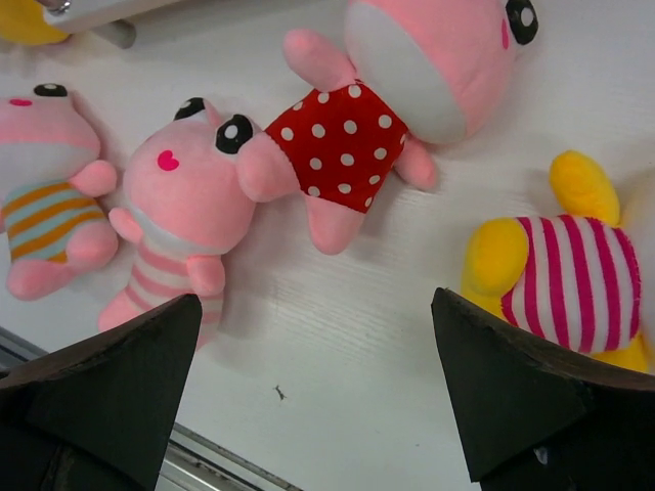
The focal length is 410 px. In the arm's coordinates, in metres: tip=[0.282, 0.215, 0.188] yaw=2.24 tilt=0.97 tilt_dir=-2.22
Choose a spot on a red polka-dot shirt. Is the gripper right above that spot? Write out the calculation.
Red polka-dot shirt: pixel (342, 137)
Going straight down, the gripper lands at: (399, 283)
Offset right in the picture ≈ -0.018 m
Offset up in the picture ≈ 0.089 m
Picture right, in the arm's axes = (cos(yaw), sin(yaw)) = (cos(2.24), sin(2.24)) = (-0.620, 0.784)
Picture up, in the arm's axes = (-sin(yaw), cos(yaw)) = (-0.784, -0.620)
Move = offset right × picture right + offset up × picture up = -0.018 × (-0.620, 0.784) + 0.089 × (-0.784, -0.620) = (-0.059, -0.069) m
Target = tip + move = (0.282, 0.215) + (-0.059, -0.069) = (0.223, 0.146) m
Distance to move = √((-0.059)² + (-0.069)²) = 0.091 m
Lined up (within 0.02 m)? 0.091 ≥ 0.02, so no
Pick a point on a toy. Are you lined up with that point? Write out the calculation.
Toy: pixel (62, 237)
Going straight down, the gripper lands at: (399, 283)
Offset right in the picture ≈ -0.274 m
Offset up in the picture ≈ 0.041 m
Picture right, in the arm's axes = (cos(yaw), sin(yaw)) = (cos(2.24), sin(2.24)) = (-0.620, 0.784)
Picture up, in the arm's axes = (-sin(yaw), cos(yaw)) = (-0.784, -0.620)
Move = offset right × picture right + offset up × picture up = -0.274 × (-0.620, 0.784) + 0.041 × (-0.784, -0.620) = (0.138, -0.240) m
Target = tip + move = (0.282, 0.215) + (0.138, -0.240) = (0.420, -0.025) m
Distance to move = √(0.138² + (-0.240)²) = 0.277 m
Lined up (within 0.02 m)? 0.277 ≥ 0.02, so no
